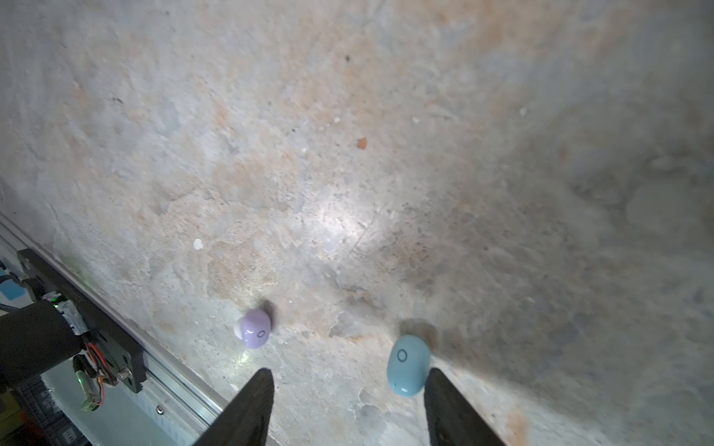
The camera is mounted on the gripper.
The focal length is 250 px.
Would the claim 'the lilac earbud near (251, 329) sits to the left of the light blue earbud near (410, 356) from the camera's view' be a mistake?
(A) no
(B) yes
(A)
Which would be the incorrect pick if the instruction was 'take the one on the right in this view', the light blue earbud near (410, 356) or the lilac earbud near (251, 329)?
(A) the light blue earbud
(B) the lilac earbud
(B)
